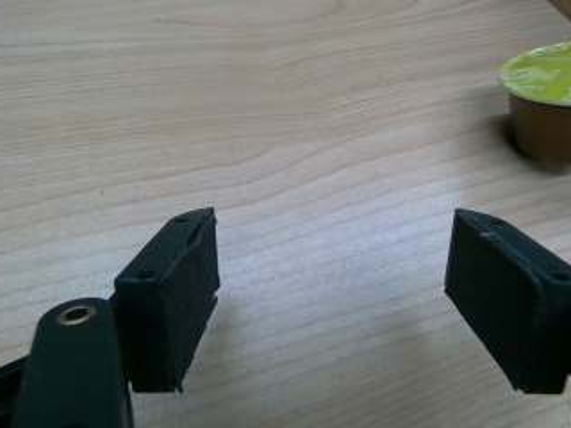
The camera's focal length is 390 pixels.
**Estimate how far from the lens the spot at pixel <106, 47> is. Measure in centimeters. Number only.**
18.1

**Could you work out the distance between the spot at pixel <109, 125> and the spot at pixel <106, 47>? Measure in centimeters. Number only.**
5.1

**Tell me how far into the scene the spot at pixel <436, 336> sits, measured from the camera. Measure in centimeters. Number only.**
11.4

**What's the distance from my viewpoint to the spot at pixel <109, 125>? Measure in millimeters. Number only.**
155

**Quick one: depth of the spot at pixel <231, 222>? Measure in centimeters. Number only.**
13.4

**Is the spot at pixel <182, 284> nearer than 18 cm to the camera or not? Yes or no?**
Yes.

